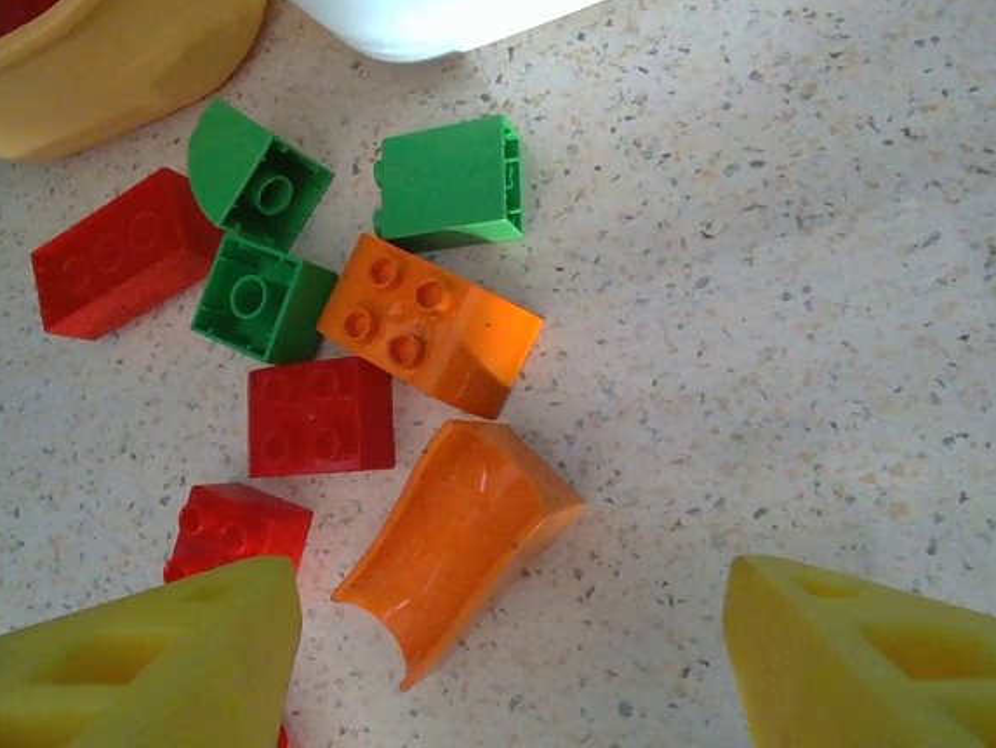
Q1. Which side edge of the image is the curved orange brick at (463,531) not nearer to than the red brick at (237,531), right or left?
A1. left

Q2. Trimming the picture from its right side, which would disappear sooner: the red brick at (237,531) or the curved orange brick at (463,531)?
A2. the curved orange brick

